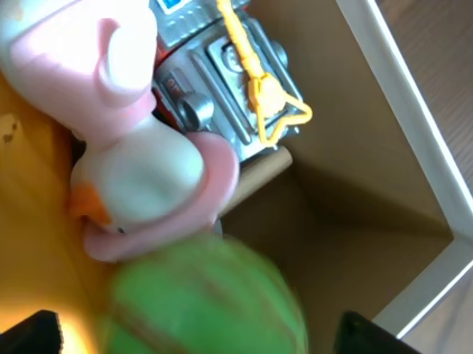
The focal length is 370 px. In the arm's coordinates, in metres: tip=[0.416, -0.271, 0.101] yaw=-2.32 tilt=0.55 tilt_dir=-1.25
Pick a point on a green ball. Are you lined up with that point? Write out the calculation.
Green ball: at (206, 342)
Going straight down, the gripper lands at: (174, 315)
Error right in the picture ≈ 0.010 m
Error up in the picture ≈ -0.007 m
Picture right, in the arm's axes = (cos(yaw), sin(yaw)) = (cos(-2.32), sin(-2.32)) = (-0.681, -0.732)
Picture up, in the arm's axes = (-sin(yaw), cos(yaw)) = (0.732, -0.681)
Move = error right × picture right + error up × picture up = 0.010 × (-0.681, -0.732) + (-0.007) × (0.732, -0.681) = (-0.012, -0.003) m
Goal = tip + move = (0.416, -0.271) + (-0.012, -0.003) = (0.404, -0.274) m
Length of the move = √((-0.012)² + (-0.003)²) = 0.012 m
Lined up (within 0.02 m)? 0.012 < 0.02, so yes
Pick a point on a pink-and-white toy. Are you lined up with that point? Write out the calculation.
Pink-and-white toy: at (155, 175)
Going straight down, the gripper lands at: (174, 315)
Error right in the picture ≈ -0.003 m
Error up in the picture ≈ 0.043 m
Picture right, in the arm's axes = (cos(yaw), sin(yaw)) = (cos(-2.32), sin(-2.32)) = (-0.681, -0.732)
Picture up, in the arm's axes = (-sin(yaw), cos(yaw)) = (0.732, -0.681)
Move = error right × picture right + error up × picture up = -0.003 × (-0.681, -0.732) + 0.043 × (0.732, -0.681) = (0.034, -0.027) m
Goal = tip + move = (0.416, -0.271) + (0.034, -0.027) = (0.450, -0.298) m
Length of the move = √(0.034² + (-0.027)²) = 0.043 m
Lined up (within 0.02 m)? 0.043 ≥ 0.02, so no
